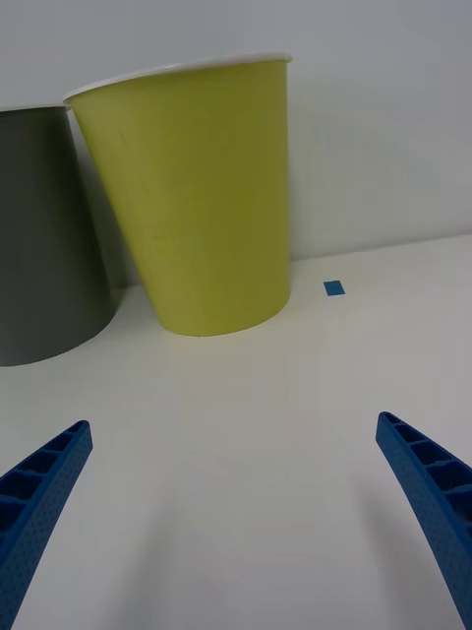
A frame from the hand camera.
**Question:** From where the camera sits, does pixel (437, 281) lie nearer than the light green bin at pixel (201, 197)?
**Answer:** no

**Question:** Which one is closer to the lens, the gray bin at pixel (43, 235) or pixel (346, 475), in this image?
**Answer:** pixel (346, 475)

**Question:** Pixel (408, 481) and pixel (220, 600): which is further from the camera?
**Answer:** pixel (220, 600)

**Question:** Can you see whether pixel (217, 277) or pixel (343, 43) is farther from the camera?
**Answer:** pixel (343, 43)

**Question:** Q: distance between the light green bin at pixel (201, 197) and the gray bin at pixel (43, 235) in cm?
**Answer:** roughly 16.0 centimetres

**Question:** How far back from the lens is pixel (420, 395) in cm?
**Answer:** roughly 27.4 centimetres

